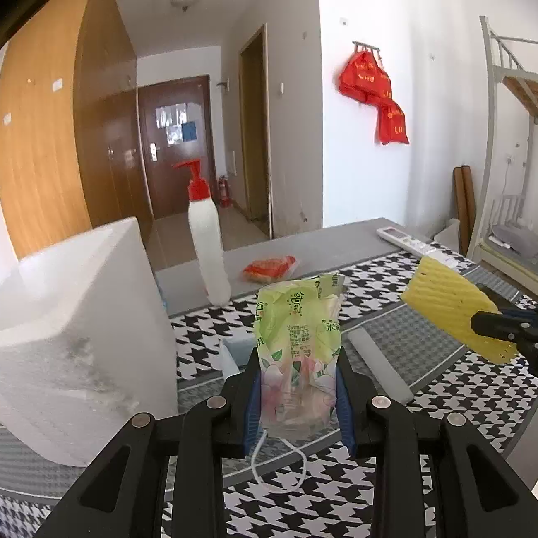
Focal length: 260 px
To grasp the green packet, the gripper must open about 3.4 cm.
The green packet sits 11.6 cm from the camera.
